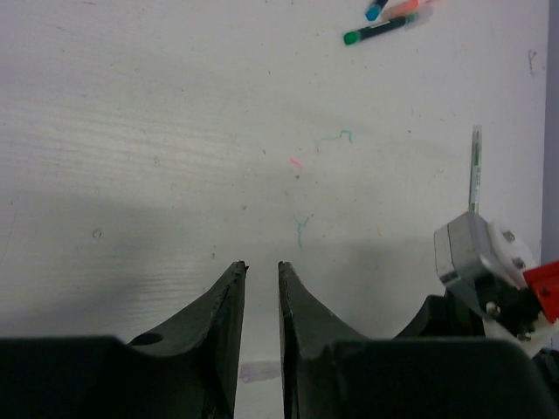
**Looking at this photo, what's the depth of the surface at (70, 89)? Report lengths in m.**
Roughly 0.157 m.

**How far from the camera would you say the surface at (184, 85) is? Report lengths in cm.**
Somewhere near 19.2 cm.

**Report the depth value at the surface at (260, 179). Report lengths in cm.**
I'd estimate 22.6 cm.

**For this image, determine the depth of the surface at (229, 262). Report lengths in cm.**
Around 21.3 cm.

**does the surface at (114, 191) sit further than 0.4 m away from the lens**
nope

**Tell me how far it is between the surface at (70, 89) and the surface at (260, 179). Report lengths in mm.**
I'd say 114 mm.

